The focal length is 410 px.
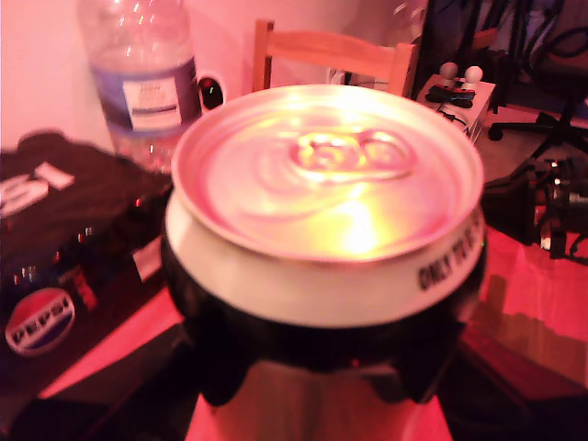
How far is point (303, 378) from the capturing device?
0.068m

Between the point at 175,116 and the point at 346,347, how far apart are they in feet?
2.079

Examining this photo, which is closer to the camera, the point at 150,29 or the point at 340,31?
the point at 150,29

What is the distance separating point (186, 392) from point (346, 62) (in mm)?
785

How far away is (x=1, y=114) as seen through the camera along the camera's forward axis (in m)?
0.541

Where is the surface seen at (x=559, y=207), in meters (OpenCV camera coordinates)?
(0.214, -0.015, 0.344)

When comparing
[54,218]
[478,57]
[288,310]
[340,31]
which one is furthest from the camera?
[478,57]

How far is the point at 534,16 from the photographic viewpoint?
8.173 feet

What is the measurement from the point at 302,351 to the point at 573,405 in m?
0.044

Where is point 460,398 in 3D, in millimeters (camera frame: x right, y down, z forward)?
(39, 42, 102)

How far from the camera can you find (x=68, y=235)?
0.391 meters

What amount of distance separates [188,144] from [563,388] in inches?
3.47

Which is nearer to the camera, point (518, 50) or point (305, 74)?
point (305, 74)

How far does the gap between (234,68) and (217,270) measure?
946mm

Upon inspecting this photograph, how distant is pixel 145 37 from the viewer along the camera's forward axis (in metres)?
0.577

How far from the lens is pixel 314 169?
76 mm

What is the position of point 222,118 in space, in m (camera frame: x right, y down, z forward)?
(-0.017, -0.023, 0.089)

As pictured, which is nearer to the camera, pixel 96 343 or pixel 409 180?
pixel 409 180

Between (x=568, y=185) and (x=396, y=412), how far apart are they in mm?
345

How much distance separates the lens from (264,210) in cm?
6.8

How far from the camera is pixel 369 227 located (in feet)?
0.216

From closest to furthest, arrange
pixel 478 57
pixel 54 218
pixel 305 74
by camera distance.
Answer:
pixel 54 218, pixel 305 74, pixel 478 57

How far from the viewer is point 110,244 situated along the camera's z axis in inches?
16.27
